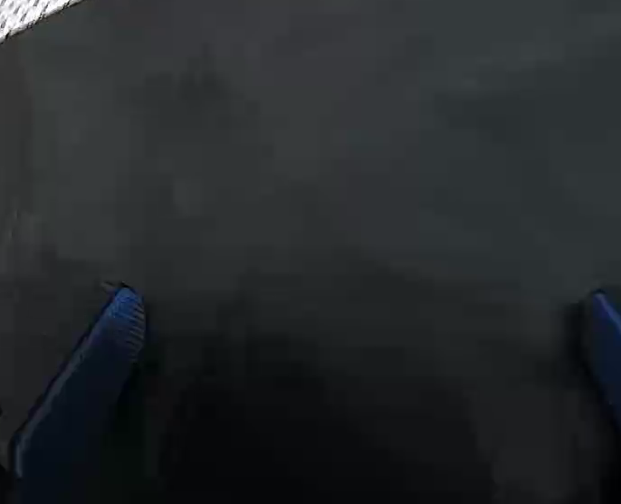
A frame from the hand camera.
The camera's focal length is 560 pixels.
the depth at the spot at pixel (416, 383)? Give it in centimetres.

Approximately 12.0 cm.

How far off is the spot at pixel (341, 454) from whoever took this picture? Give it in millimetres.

Approximately 118 mm.

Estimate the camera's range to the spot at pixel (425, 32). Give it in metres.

Approximately 0.153 m.

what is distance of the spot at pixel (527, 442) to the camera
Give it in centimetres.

Approximately 11.0 cm.

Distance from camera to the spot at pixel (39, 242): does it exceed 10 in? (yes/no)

No.

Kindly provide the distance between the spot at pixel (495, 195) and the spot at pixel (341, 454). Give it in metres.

Approximately 0.072 m.

